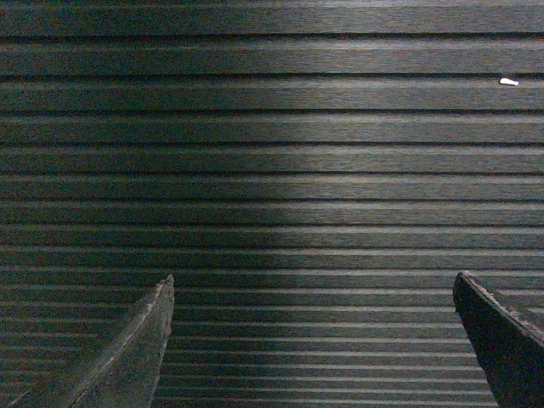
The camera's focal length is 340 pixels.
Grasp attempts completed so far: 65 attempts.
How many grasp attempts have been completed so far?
65 attempts

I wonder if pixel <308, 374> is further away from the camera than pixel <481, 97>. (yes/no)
yes

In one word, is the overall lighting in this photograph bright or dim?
Dim

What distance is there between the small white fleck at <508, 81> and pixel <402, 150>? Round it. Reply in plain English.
Just about 8 cm.

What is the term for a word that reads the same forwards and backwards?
A palindrome

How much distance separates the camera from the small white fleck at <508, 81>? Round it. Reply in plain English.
Approximately 22 cm.

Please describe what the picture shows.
The picture shows two dark gripper fingers at the lower edges in front of a dark, horizontally ridged surface, with a small white fleck near the upper right.

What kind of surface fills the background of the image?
The background is a dark surface with parallel horizontal ridges or slats.

